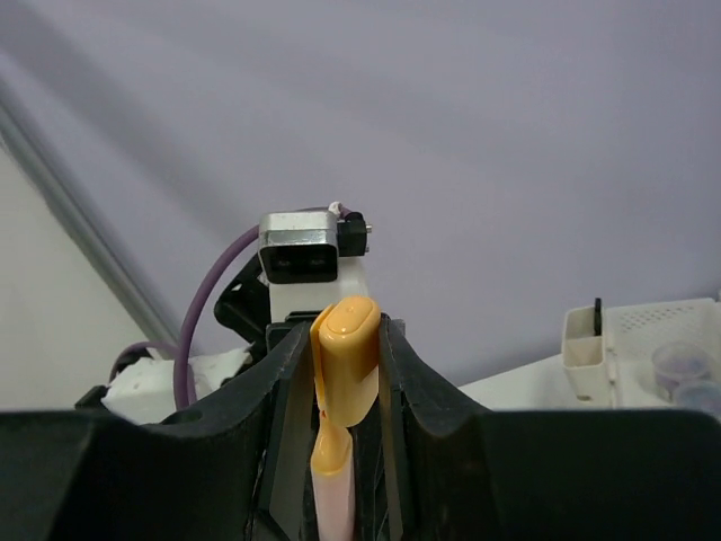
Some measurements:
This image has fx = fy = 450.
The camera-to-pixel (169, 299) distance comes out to 0.704 m.
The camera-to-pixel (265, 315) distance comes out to 0.323 m.
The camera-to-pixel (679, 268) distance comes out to 0.662 m.
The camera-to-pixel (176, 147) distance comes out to 0.596 m.
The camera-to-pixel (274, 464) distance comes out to 0.078 m.
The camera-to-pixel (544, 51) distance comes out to 0.538 m.
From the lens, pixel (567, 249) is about 0.652 m away.
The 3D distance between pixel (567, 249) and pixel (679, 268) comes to 0.178 m.
